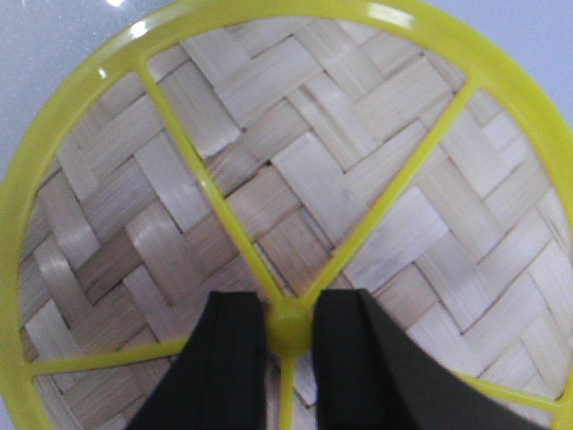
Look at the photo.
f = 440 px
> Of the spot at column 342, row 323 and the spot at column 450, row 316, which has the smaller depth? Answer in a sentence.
That's the spot at column 342, row 323.
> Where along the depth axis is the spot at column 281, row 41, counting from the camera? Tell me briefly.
5.7 inches or so.
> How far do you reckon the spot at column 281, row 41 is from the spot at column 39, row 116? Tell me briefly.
Straight line: 3.4 inches.
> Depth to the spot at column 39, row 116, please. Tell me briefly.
Estimated at 6.1 inches.
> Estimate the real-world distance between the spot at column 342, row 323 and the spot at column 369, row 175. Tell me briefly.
roughly 2.0 inches
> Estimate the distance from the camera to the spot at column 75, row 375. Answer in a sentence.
It's roughly 5.9 inches from the lens.
